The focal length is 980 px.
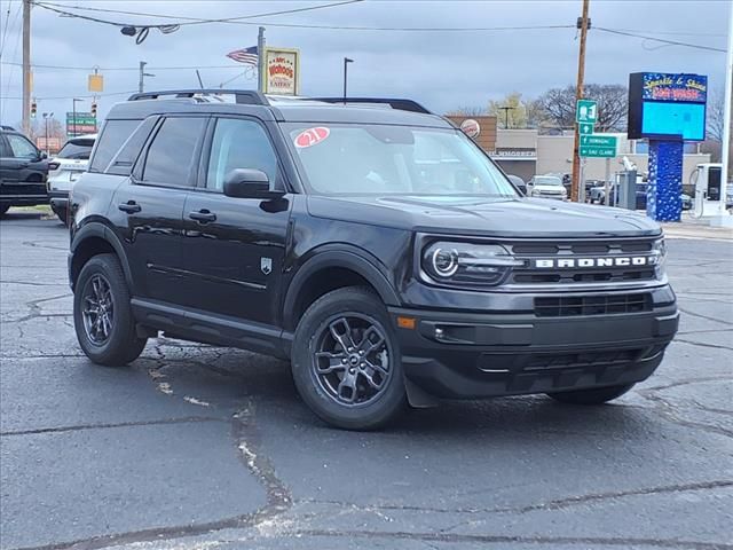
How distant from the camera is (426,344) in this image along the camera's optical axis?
5.09 m

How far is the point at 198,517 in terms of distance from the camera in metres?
4.38

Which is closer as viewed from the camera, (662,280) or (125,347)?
(662,280)

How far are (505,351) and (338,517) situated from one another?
126cm

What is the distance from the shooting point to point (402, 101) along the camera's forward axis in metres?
7.54

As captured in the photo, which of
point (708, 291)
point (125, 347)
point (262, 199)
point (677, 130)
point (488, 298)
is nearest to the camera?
point (488, 298)

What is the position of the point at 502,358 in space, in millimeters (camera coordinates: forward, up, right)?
(5035, -428, 700)

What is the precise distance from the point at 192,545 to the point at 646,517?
6.56 ft

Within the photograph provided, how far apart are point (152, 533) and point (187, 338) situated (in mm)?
2692

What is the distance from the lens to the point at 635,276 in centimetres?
550

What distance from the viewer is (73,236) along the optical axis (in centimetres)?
788

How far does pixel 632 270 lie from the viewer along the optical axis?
215 inches

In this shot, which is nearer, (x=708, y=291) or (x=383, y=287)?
(x=383, y=287)

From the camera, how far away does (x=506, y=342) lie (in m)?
4.99

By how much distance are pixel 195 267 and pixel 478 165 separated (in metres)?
2.13

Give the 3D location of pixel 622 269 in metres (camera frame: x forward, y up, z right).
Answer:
(5.41, 0.03, 1.42)

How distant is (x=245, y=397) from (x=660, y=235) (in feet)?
9.45

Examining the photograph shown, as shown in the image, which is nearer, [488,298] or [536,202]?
[488,298]

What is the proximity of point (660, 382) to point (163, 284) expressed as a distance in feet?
12.0

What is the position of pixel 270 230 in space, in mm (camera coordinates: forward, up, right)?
(5992, 271, -587)

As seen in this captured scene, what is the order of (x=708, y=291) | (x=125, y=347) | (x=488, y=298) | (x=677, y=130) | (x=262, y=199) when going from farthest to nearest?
1. (x=677, y=130)
2. (x=708, y=291)
3. (x=125, y=347)
4. (x=262, y=199)
5. (x=488, y=298)

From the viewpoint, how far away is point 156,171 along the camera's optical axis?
7195 millimetres

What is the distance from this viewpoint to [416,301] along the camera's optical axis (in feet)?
16.8
